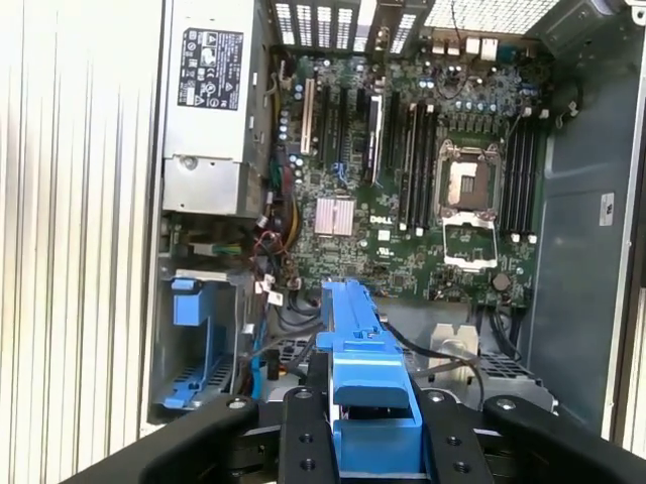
[request] How far apart are the spot at (112, 410) and the spot at (387, 227) in real space, point to point (metres)? No need to be exact.
[reply] 0.43 metres
[request] What depth does the camera see the spot at (387, 227) at (metres)? No need to be exact.
[reply] 0.49 metres
[request] How far off is the spot at (218, 207) from the spot at (619, 343) (metres)? No need to be exact.
[reply] 0.36 metres
[request] Report the depth value at the spot at (325, 257). In metres, please. No need to be exact.
[reply] 0.49 metres
